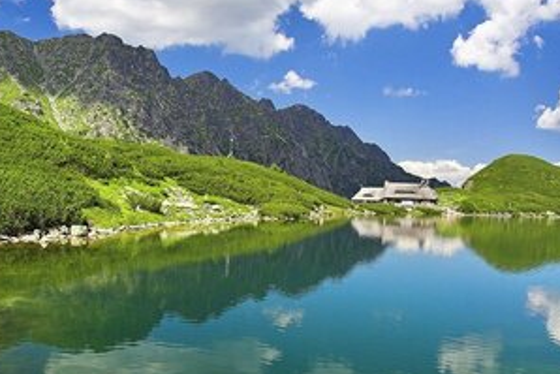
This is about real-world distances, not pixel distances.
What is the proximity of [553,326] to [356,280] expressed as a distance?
21.2 m

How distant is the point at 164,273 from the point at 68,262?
36.5 feet

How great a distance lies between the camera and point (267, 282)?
180 feet

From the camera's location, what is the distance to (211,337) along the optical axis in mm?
34534

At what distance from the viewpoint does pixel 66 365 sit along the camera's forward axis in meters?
27.2

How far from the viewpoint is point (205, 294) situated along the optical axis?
47.7 m

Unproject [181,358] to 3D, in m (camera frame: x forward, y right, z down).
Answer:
(30.01, -5.23, 9.04)

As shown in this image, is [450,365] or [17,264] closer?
[450,365]

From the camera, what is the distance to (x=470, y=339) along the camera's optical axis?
121 feet

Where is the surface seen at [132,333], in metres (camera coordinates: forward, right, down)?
(34.30, -8.94, 8.88)

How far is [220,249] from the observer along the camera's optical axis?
7849 centimetres

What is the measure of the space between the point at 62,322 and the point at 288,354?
14.5 metres

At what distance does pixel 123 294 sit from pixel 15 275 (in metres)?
11.2

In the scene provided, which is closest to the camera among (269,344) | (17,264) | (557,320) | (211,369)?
(211,369)

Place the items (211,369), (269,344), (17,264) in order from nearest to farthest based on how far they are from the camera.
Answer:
1. (211,369)
2. (269,344)
3. (17,264)

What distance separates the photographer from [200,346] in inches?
1275

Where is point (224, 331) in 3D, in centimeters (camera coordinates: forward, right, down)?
(3609, -353, 913)

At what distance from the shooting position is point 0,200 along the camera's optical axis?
74078 millimetres

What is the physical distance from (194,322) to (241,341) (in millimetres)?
5417

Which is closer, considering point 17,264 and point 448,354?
point 448,354

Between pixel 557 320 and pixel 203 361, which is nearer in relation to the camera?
pixel 203 361

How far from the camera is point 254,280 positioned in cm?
5552

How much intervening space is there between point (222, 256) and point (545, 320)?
3798cm
